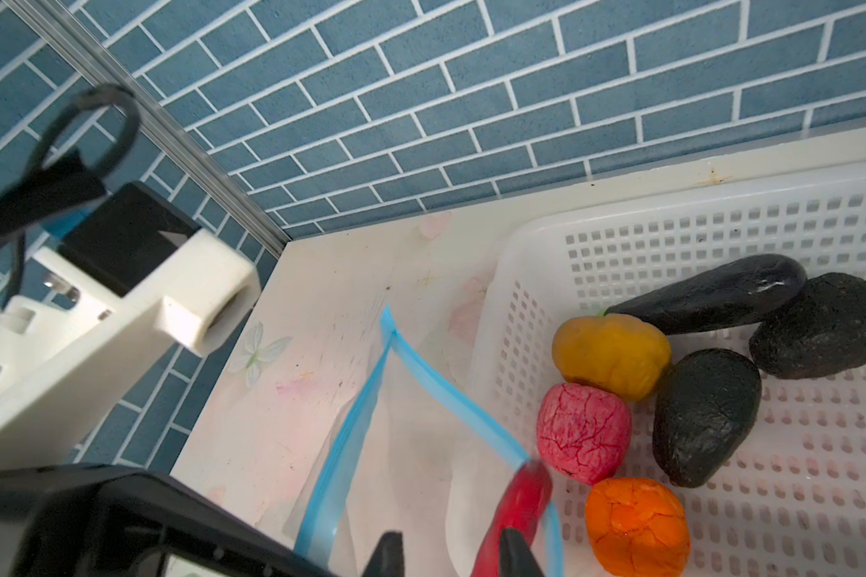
**Which is in closer range of the fingertips, the pink bumpy ball at <584, 419> or the white basket at <860, 517>?**
The pink bumpy ball.

